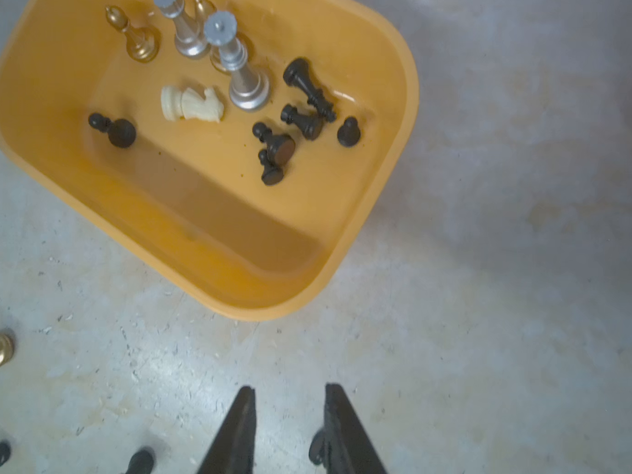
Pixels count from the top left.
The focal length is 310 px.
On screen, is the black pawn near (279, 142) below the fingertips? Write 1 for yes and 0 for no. 0.
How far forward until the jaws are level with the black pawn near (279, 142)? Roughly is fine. The black pawn near (279, 142) is 14 centimetres ahead.
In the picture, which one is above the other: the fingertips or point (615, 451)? The fingertips appear above point (615, 451) in the picture.
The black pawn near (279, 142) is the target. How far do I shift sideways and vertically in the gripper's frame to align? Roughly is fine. It's 1 centimetre left and 4 centimetres up in the gripper's frame.
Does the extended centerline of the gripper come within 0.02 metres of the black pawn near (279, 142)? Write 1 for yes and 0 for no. 0
